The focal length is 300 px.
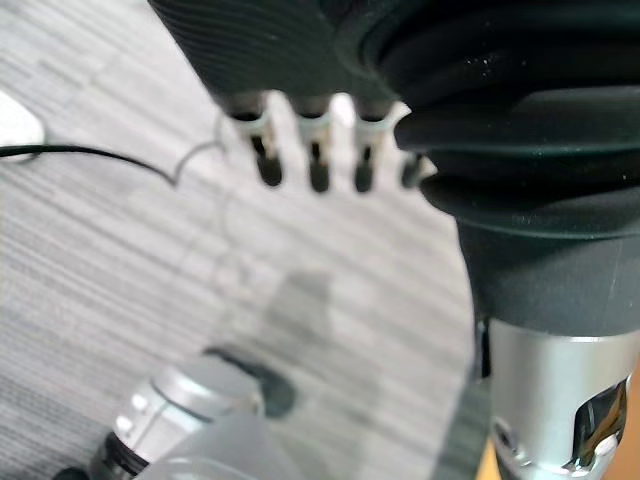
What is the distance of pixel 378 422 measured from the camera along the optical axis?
0.58m

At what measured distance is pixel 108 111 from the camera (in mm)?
571

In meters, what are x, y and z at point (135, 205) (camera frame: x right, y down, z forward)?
(-0.351, -0.078, 0.549)

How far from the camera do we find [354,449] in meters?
0.56

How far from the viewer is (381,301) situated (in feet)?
2.08

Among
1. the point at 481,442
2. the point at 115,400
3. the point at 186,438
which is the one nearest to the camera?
the point at 186,438

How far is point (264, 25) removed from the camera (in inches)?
2.84

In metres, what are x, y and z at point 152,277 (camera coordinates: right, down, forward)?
(-0.310, 0.051, 0.531)

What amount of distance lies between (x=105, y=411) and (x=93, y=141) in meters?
0.47

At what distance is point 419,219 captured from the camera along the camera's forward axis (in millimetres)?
701

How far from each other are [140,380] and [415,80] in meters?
0.60

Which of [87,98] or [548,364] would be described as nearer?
[548,364]

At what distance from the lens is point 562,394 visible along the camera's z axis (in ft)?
0.21

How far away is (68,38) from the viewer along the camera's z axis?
58.1 centimetres

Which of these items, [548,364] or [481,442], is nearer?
[548,364]

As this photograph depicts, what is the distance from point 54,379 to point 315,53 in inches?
24.75

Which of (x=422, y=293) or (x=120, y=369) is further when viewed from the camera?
(x=422, y=293)

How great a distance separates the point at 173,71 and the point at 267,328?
1.814ft

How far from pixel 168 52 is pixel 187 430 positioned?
707 millimetres

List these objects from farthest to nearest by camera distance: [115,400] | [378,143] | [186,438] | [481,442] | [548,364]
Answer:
[481,442] > [115,400] > [186,438] > [378,143] > [548,364]

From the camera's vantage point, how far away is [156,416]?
0.25 m

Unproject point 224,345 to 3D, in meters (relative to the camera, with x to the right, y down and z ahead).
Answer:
(-0.187, 0.173, 0.539)

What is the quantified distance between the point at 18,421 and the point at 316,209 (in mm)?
592
